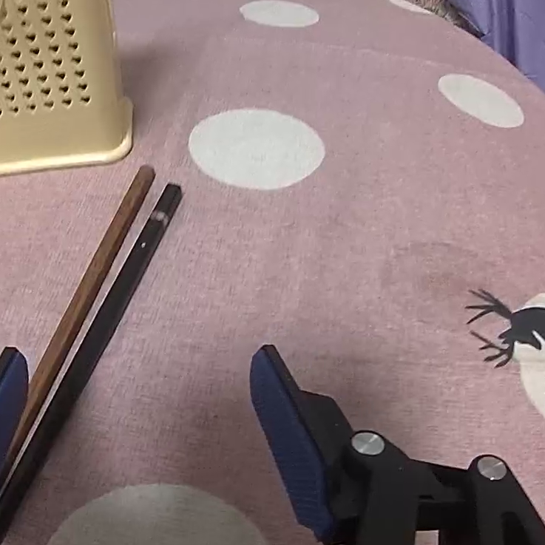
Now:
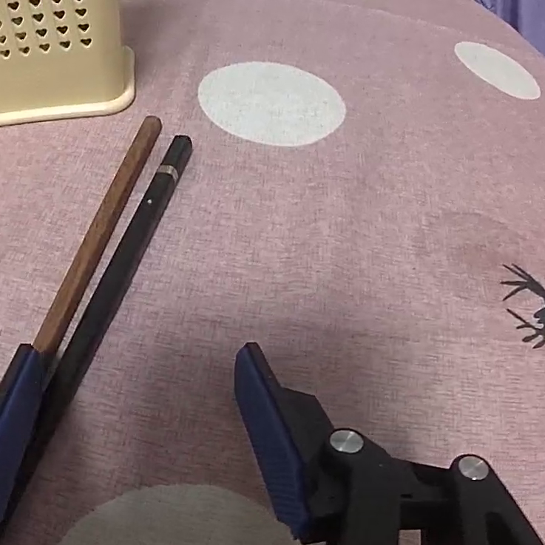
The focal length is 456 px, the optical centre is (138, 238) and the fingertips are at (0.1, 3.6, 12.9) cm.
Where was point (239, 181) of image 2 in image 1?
[221, 223]
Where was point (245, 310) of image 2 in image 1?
[221, 337]
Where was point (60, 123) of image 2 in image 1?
[64, 172]
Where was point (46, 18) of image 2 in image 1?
[50, 79]
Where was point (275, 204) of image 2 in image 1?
[253, 243]
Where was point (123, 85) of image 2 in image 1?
[121, 136]
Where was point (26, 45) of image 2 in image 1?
[32, 103]
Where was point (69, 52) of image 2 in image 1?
[70, 109]
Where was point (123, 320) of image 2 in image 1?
[115, 346]
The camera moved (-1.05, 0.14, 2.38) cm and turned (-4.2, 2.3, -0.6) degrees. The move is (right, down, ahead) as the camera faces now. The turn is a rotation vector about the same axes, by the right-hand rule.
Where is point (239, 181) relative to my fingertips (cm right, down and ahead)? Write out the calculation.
Same point in image 1: (221, 223)
Lens distortion: small
Without the rotation = (221, 223) rotated by (4.2, -2.3, 0.6) degrees = (203, 190)
Shift in x = 203 - 239 = -36 px
Pixels from centre = 203 - 138 = 65 px
Depth = (focal length * move right - pixels from centre * move ahead) / shift = (456 * (-1.05) - 65 * 2.38) / (-36) = (-478.8 - 154.7) / (-36) = -633.5 / (-36) = 17.6 cm
Right of the camera = (x - centre x) * depth / focal length = (239 - 138) * 17.6 / 456 = 3.9 cm
Down from the camera = (y - centre y) * depth / focal length = (181 - 238) * 17.6 / 456 = -2.2 cm
Offset = (right, down, depth) - fingertips = (3.9, -2.2, 17.6) - (0.1, 3.6, 12.9) = (3.8, -5.8, 4.7) cm
Is that point where the fingertips would close? no
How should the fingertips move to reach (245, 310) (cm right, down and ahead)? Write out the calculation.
Same point in image 1: (221, 337)
Lens distortion: small
Without the rotation = (221, 337) rotated by (4.2, -2.3, 0.6) degrees = (200, 303)
Shift in x = 200 - 245 = -45 px
Pixels from centre = 200 - 138 = 62 px
Depth = (focal length * move right - pixels from centre * move ahead) / shift = (456 * (-1.05) - 62 * 2.38) / (-45) = (-478.8 - 147.56) / (-45) = -626.36 / (-45) = 13.9 cm
Right of the camera ~ 3.4 cm
Down from the camera ~ 2.3 cm
Offset = (right, down, depth) - fingertips = (3.4, 2.3, 13.9) - (0.1, 3.6, 12.9) = (3.3, -1.3, 1.0) cm
Is that point where the fingertips would close? maybe
